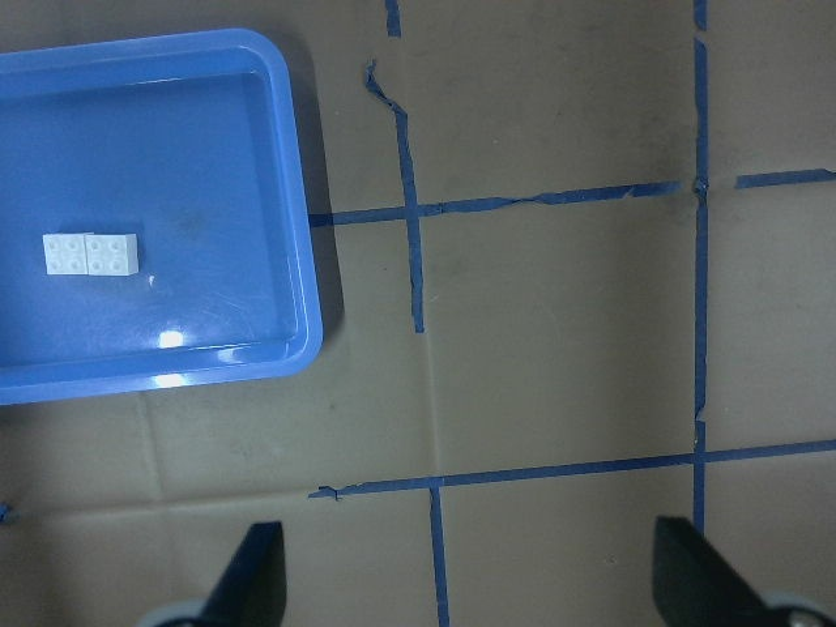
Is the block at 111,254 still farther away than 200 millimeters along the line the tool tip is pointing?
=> Yep.
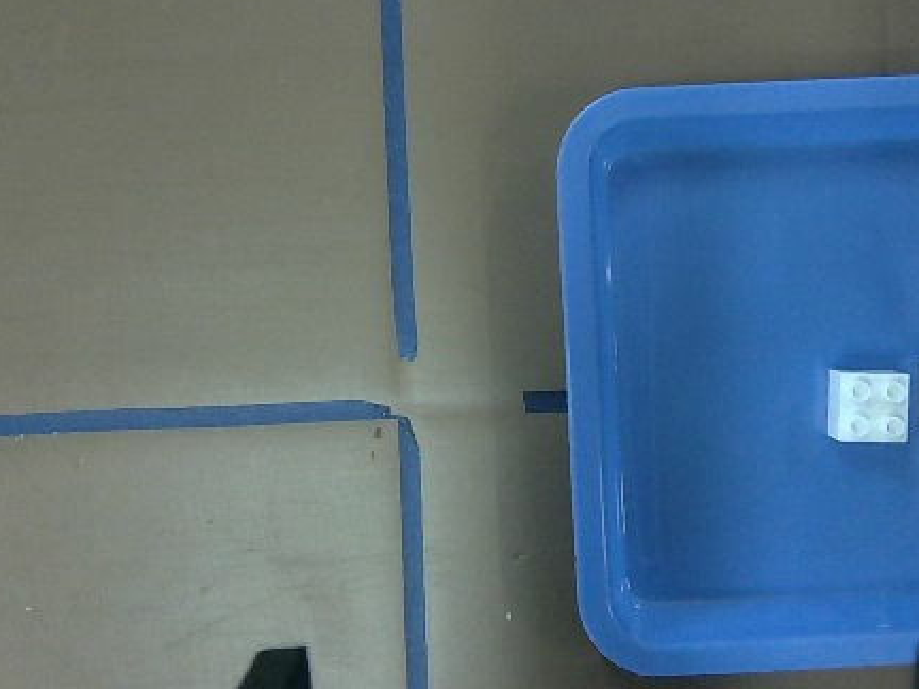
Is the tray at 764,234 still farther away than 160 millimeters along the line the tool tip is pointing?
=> Yep.
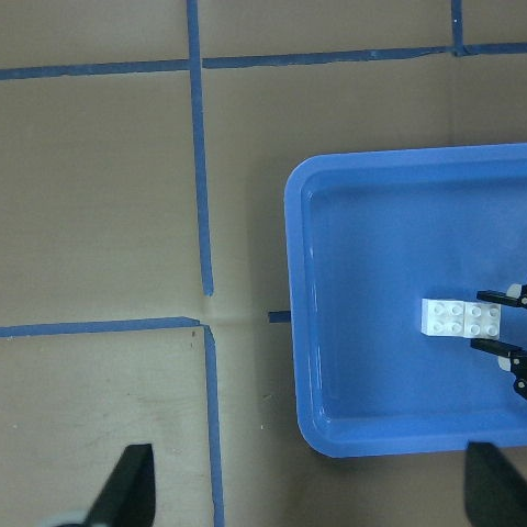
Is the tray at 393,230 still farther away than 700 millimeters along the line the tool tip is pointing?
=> Nope.
